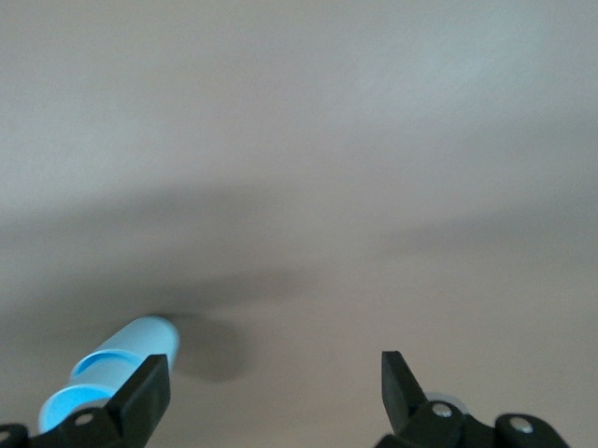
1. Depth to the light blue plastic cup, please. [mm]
261mm
